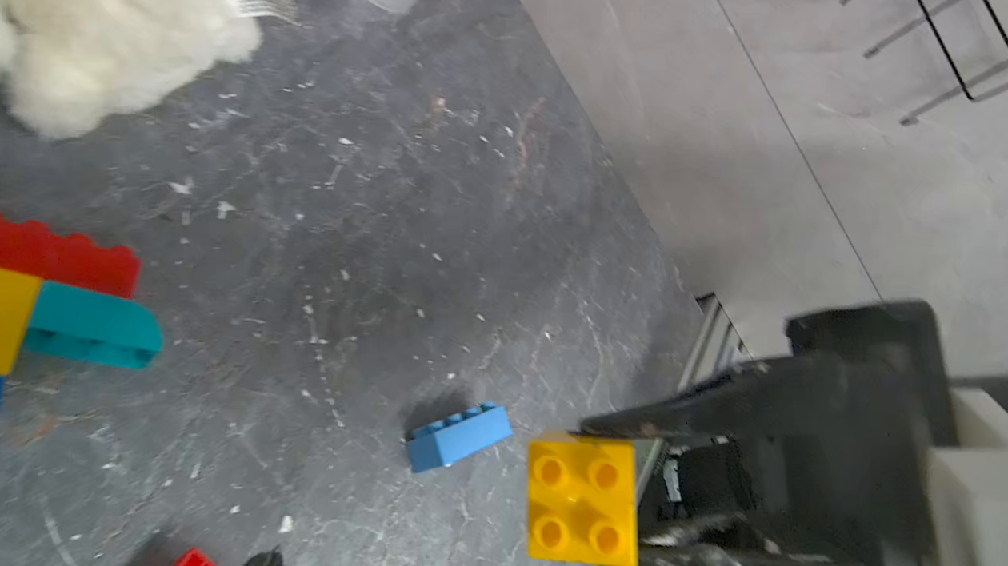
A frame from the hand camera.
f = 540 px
At a constant speed, which of the yellow brick at column 582, row 497 or the light blue brick at column 458, row 436 would the camera reach later if heading straight for it? the light blue brick
If the only one of the light blue brick at column 458, row 436 and the yellow brick at column 582, row 497 left unmoved is the one nearest the lens, is the light blue brick at column 458, row 436 left unmoved? no
